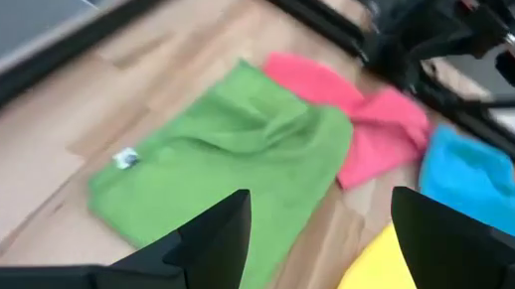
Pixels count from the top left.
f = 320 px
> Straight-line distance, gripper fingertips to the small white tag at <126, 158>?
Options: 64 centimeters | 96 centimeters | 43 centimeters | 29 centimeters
29 centimeters
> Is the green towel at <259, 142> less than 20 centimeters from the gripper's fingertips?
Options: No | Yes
No
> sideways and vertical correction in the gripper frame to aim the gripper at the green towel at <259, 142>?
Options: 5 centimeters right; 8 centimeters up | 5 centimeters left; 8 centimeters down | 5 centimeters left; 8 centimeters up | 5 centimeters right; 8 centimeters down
5 centimeters left; 8 centimeters down
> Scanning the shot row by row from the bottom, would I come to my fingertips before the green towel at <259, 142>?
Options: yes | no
yes
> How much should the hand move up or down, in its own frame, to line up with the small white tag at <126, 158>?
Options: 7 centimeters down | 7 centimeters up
7 centimeters down
